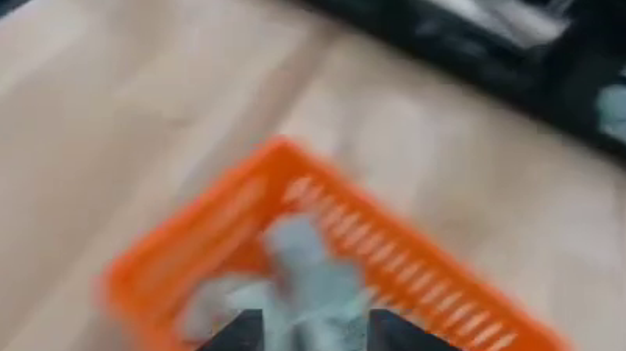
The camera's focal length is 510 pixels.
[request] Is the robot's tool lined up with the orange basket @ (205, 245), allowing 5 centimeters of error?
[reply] Yes.
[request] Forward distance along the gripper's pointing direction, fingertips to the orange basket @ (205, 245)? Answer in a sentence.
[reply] The remaining forward travel before the fingers are even with the orange basket @ (205, 245) is 9.8 centimeters.
